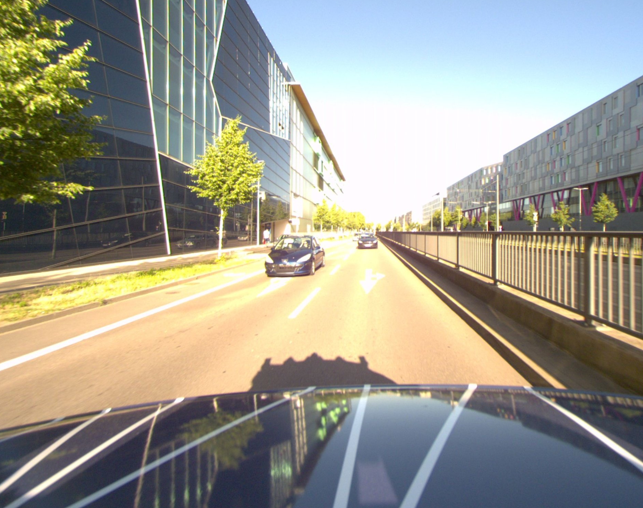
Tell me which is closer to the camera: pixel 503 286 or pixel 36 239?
pixel 503 286

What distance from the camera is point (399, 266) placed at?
14.3 metres

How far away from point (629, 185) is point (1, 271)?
255ft

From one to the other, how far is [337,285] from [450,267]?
3.57 metres

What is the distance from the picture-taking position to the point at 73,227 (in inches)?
548

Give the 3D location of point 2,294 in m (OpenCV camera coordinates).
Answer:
(-8.18, 0.99, 9.67)

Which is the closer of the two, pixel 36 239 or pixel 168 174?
pixel 36 239

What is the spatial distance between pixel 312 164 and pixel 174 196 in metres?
44.2

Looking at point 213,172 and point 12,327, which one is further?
point 213,172

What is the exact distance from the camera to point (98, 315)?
25.9 ft

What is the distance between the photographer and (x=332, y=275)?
12.4m

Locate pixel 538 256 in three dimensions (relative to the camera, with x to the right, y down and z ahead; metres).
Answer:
(3.02, 0.04, 3.94)

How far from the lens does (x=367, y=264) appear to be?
50.5 ft

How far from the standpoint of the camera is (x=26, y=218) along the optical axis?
12.2 m

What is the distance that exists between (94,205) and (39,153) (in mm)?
7980

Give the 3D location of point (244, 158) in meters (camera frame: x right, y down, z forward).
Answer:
(-3.62, -4.73, 15.72)

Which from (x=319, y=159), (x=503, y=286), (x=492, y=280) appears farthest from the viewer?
(x=319, y=159)

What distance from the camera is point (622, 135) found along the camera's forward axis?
47.5 m

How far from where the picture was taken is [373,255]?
67.6ft

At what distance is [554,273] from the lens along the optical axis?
3.50m

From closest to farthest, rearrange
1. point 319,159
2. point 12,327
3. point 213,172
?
point 12,327 < point 213,172 < point 319,159

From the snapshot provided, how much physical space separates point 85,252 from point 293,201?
34822 mm

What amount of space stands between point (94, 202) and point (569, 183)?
83213 mm
